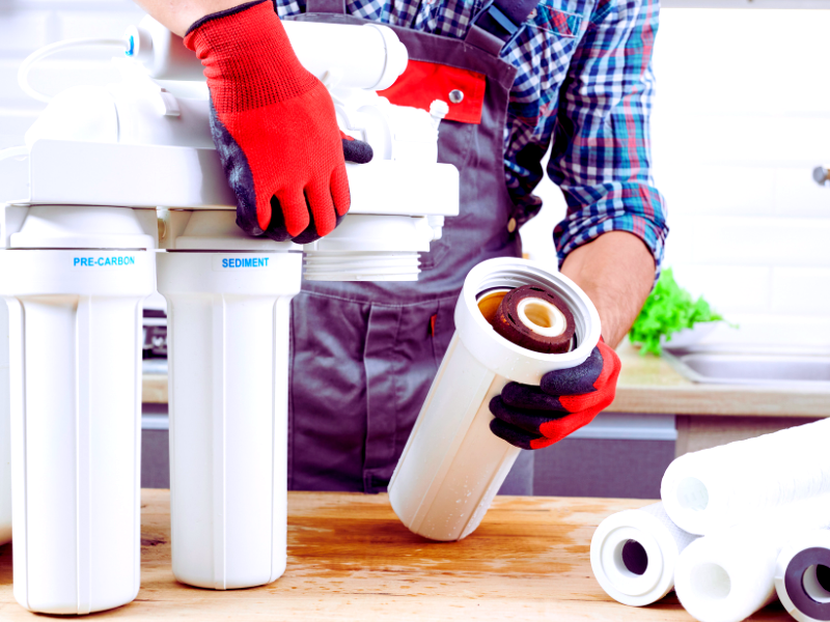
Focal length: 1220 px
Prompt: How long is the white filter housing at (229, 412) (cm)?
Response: 28.6 cm

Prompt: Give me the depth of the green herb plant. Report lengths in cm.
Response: 211.7 cm

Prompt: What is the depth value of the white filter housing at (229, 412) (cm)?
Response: 93.1 cm

